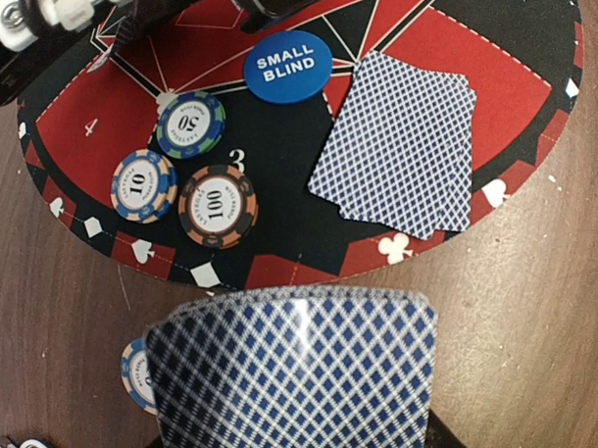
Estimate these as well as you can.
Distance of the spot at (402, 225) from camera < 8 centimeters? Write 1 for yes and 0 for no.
0

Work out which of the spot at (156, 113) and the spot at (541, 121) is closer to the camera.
The spot at (541, 121).

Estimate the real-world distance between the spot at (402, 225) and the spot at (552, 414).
14.3 centimeters.

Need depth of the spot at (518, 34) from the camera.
15.0 centimeters.

